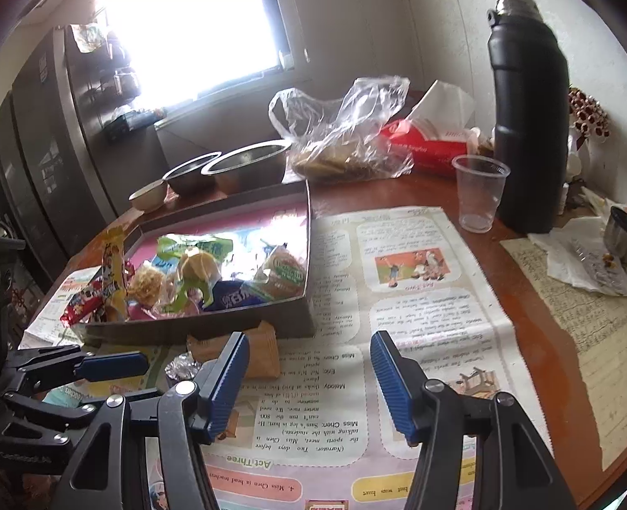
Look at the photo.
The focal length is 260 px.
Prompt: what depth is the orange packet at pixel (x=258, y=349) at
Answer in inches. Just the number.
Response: 6.1

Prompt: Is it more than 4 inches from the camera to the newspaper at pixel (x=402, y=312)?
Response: Yes

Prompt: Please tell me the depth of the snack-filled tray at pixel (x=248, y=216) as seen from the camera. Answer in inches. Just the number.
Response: 13.7

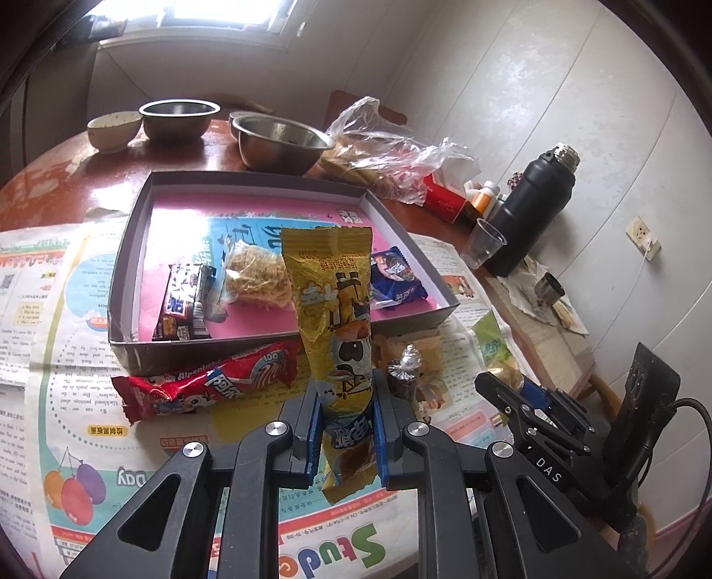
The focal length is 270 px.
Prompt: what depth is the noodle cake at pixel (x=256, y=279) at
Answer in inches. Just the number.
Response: 7.5

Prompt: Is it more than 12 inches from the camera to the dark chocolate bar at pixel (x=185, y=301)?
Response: No

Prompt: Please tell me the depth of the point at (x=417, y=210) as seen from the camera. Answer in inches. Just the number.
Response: 20.5

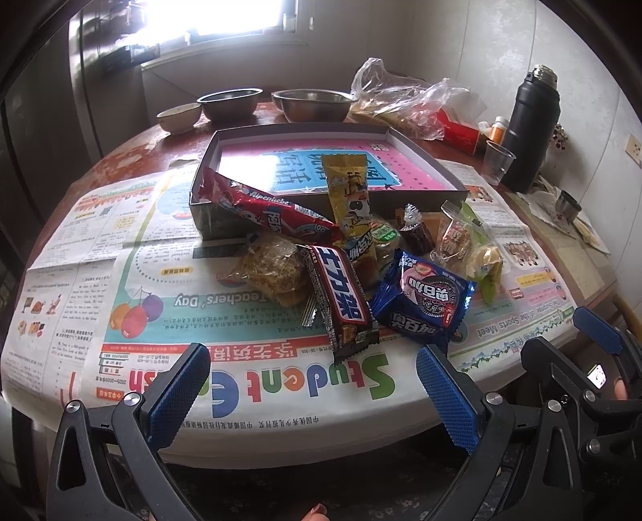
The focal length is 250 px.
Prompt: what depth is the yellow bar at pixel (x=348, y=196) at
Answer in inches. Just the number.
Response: 6.9

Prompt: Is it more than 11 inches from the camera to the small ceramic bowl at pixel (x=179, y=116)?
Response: Yes

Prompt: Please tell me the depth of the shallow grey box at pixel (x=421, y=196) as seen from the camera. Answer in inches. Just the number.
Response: 9.1

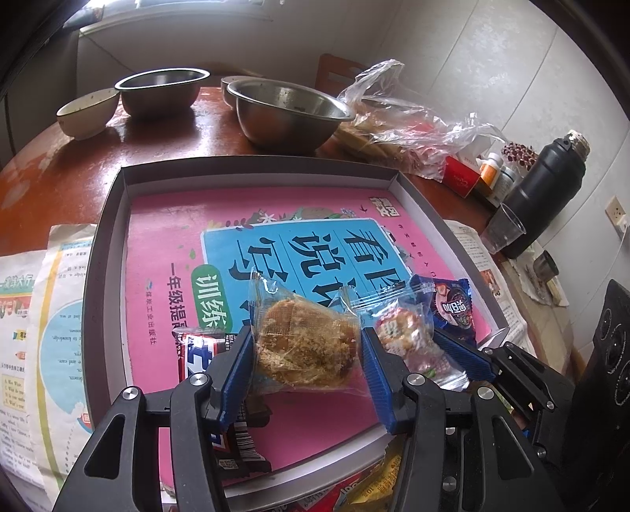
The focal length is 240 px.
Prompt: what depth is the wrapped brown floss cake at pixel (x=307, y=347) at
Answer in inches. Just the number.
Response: 4.0

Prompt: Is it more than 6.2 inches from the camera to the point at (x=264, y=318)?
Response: No

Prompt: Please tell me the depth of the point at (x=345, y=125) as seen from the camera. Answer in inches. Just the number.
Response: 12.5

